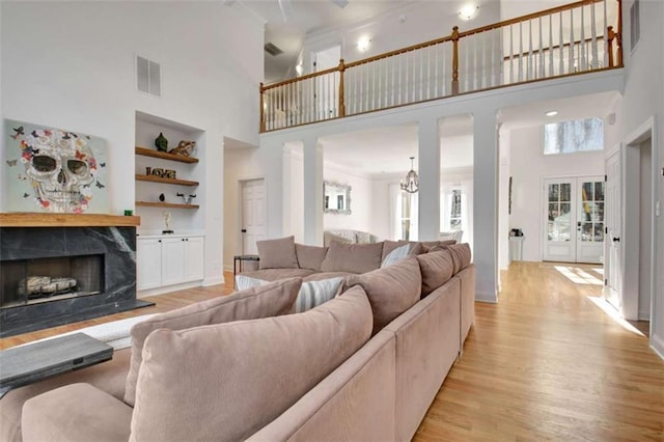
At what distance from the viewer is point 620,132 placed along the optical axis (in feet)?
12.7

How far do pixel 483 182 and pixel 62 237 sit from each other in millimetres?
5382

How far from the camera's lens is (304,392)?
0.88 metres

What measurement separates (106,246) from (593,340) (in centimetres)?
546

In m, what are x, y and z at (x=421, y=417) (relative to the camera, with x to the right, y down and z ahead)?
(0.48, 1.05, 1.75)

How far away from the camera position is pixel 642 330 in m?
3.27

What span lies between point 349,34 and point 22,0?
5.60 meters

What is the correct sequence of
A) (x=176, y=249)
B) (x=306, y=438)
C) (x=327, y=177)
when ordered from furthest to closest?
(x=327, y=177) → (x=176, y=249) → (x=306, y=438)

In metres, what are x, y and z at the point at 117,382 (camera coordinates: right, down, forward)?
(-0.90, 0.68, 1.38)

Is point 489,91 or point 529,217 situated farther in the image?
point 529,217

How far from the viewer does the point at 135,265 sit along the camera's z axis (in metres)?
4.46

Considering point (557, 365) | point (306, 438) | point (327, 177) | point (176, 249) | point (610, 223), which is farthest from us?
point (327, 177)

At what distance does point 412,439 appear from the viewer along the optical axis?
1681 mm

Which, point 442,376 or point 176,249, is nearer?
point 442,376

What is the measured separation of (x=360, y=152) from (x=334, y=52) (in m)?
2.53

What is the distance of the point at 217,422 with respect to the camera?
2.25 ft

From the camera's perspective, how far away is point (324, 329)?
0.97 metres

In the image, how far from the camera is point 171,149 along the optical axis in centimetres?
565

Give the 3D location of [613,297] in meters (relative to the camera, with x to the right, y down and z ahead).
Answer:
(3.56, 0.96, 4.15)

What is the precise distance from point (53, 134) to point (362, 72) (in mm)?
5228

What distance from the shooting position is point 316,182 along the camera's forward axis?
6223 millimetres

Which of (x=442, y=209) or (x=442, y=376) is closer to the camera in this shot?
(x=442, y=376)

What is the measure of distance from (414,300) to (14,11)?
5143mm
